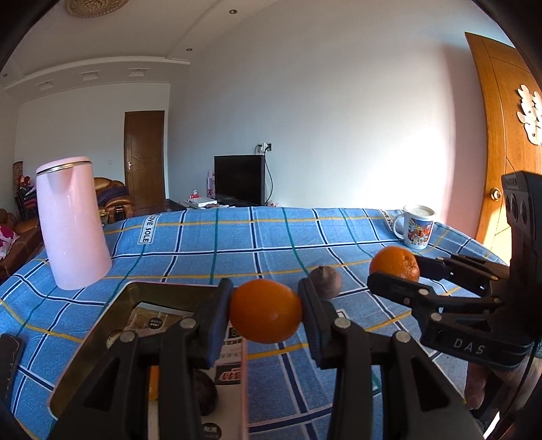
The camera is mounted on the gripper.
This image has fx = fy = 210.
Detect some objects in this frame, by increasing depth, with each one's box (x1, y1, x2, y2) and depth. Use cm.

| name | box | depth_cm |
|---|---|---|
| dark round fruit | [193, 369, 218, 416] | 12.2 |
| dark round fruit | [309, 266, 342, 300] | 25.3 |
| white printed mug | [393, 204, 435, 250] | 40.1 |
| black television | [214, 155, 265, 206] | 183.5 |
| brown leather sofa | [94, 177, 135, 224] | 268.0 |
| brown wooden door | [124, 111, 165, 211] | 337.2 |

